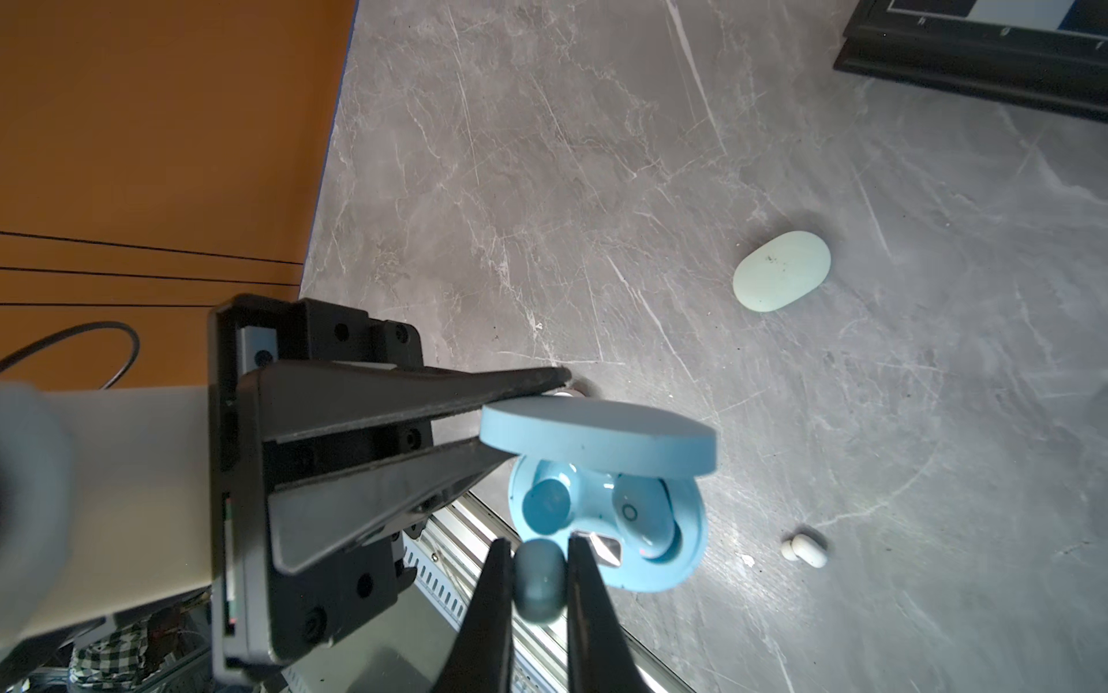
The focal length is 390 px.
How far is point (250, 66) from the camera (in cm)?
47.8
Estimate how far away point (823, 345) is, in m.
0.27
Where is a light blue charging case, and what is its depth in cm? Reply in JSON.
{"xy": [609, 463], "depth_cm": 8.1}
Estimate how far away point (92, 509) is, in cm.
8.4
